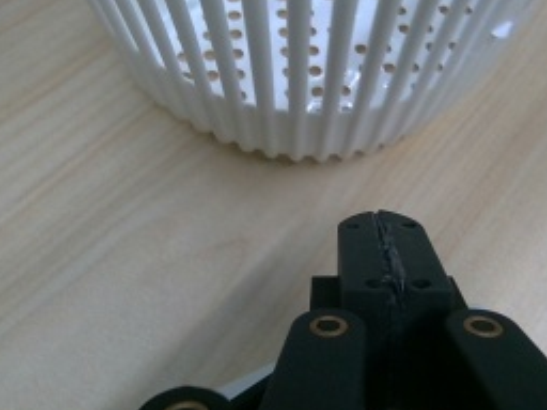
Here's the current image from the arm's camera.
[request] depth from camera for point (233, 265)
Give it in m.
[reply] 0.134
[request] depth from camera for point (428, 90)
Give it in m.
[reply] 0.117
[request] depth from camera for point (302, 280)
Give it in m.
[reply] 0.131
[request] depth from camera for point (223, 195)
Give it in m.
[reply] 0.143
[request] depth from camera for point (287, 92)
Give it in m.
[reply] 0.110
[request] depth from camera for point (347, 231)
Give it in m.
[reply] 0.096
